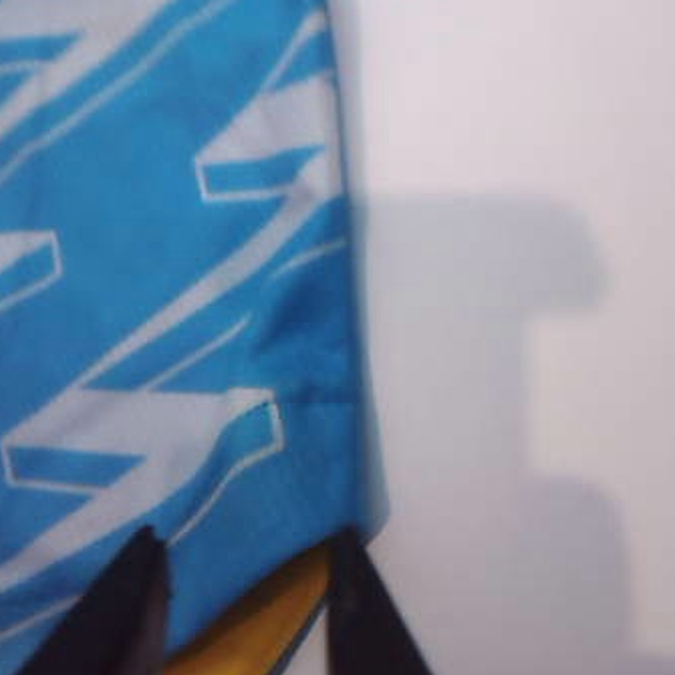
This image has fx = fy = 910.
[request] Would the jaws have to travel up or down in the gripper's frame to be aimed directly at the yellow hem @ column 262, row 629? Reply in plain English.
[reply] For pointing at the yellow hem @ column 262, row 629, the required vertical shift in the gripper's own frame is down.
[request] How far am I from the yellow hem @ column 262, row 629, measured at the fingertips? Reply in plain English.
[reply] The yellow hem @ column 262, row 629 is located 12.5 centimetres from the end effector's fingertips.
